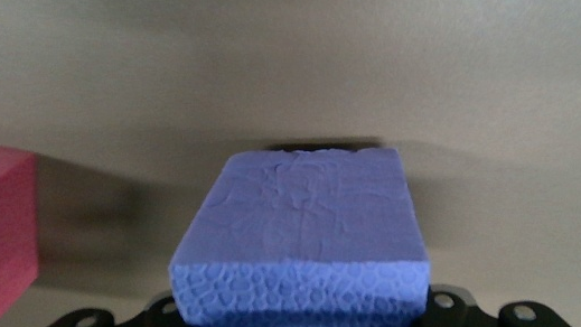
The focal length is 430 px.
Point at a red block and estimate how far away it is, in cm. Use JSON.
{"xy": [2, 233], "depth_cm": 15.3}
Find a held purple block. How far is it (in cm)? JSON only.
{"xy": [298, 222], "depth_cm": 11.3}
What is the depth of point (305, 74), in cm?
15.3
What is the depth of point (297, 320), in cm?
10.4
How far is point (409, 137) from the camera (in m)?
0.161
